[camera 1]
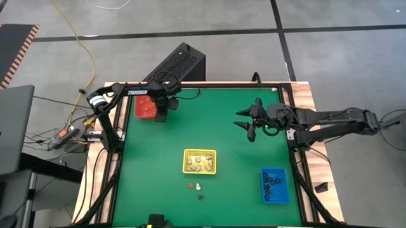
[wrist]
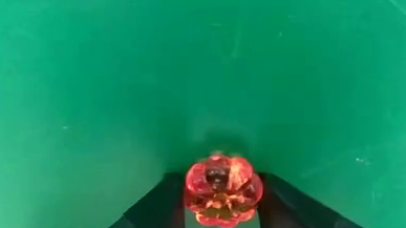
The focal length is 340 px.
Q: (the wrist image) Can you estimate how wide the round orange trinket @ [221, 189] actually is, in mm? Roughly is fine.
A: 22
